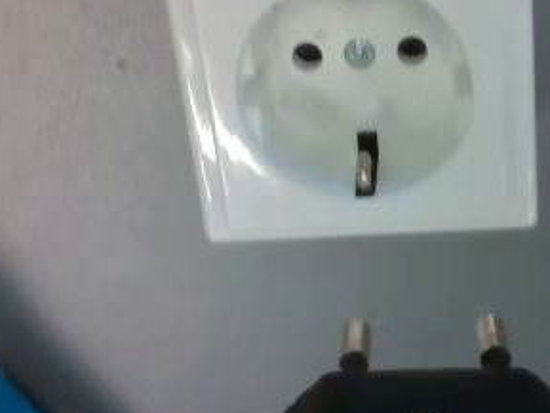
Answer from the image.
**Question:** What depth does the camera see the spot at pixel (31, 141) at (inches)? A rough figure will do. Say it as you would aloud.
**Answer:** ten inches

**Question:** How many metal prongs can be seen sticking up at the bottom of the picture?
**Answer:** There are two metal prongs.

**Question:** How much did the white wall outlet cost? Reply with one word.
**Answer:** Unknown

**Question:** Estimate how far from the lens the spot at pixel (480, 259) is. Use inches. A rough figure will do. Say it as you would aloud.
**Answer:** ten inches

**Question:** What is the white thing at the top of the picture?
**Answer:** A power socket

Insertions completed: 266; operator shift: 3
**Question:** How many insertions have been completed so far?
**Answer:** So far, 266 insertions have been completed.

